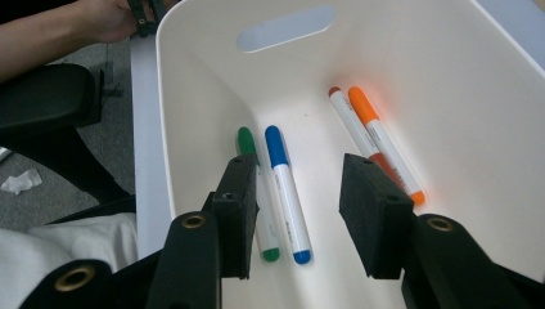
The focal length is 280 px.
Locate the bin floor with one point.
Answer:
(341, 205)

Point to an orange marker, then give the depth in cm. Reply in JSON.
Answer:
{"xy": [383, 146], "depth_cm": 26.3}

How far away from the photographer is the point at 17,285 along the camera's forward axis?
29.1 centimetres

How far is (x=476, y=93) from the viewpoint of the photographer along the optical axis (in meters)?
0.173

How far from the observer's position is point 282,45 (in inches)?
9.51

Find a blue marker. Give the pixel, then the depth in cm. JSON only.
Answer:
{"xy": [287, 187], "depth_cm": 25.5}

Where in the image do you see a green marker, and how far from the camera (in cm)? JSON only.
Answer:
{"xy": [248, 142], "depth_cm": 27.7}

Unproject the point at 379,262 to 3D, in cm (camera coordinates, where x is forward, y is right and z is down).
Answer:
(7.6, 2.9, 2.9)

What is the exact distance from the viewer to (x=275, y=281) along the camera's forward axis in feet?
0.766

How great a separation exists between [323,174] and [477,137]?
128 mm

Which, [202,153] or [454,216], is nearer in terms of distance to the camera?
[202,153]

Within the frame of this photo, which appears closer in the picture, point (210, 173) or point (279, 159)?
point (210, 173)

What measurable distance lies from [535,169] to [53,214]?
132.8 cm

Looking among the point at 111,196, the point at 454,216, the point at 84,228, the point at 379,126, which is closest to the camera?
the point at 454,216

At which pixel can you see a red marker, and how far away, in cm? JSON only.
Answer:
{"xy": [347, 121], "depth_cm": 28.8}

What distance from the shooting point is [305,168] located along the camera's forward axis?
278 mm

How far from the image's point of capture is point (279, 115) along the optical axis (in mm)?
301

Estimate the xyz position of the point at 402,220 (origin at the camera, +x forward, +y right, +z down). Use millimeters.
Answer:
(71, 33, 17)

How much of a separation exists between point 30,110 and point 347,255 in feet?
1.223

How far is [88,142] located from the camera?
1.165 m

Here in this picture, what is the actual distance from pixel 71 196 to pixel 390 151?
3.959 feet

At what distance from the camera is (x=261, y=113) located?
29.9 cm
